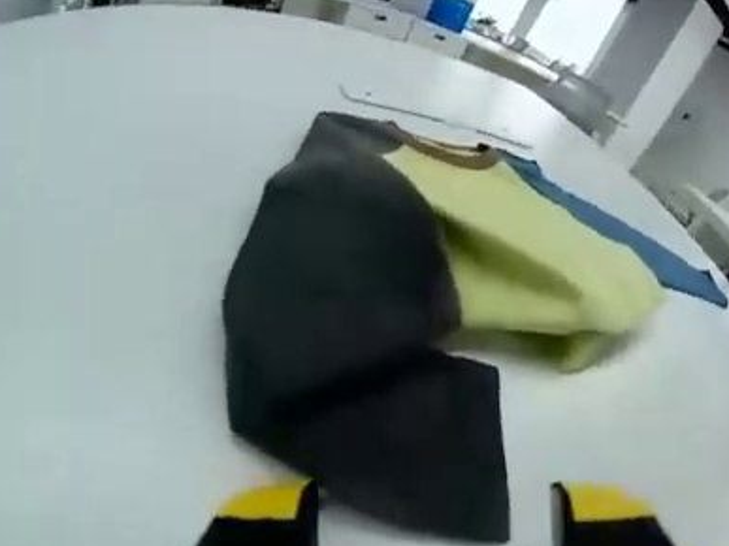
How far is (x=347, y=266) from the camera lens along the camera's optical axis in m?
0.179

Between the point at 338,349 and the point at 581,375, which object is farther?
the point at 581,375

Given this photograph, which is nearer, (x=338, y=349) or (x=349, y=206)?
(x=338, y=349)

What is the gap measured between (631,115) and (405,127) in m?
4.262

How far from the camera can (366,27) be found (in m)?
2.044

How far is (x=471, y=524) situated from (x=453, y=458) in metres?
0.029

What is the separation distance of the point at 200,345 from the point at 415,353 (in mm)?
96

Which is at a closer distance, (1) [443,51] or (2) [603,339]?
(2) [603,339]

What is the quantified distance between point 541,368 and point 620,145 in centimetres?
455.9

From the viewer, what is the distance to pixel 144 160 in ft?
0.796

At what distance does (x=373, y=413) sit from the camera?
0.493 ft

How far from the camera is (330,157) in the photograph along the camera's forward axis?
23.5 centimetres

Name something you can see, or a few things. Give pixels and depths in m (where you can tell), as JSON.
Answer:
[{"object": "dark panel", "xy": [341, 302], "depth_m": 0.168}, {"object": "blue strip", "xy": [643, 251]}, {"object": "white counter", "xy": [21, 255]}, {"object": "folded yellow-green panel", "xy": [539, 264], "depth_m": 0.210}, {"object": "garment", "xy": [381, 330], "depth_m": 0.167}]

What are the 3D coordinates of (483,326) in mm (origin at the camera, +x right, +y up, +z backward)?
(62, -28, -200)

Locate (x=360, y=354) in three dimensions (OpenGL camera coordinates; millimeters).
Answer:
(-2, -33, -157)

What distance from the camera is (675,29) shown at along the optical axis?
254.4 centimetres

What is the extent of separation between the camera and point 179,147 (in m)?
0.265

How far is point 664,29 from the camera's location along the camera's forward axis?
2.667m
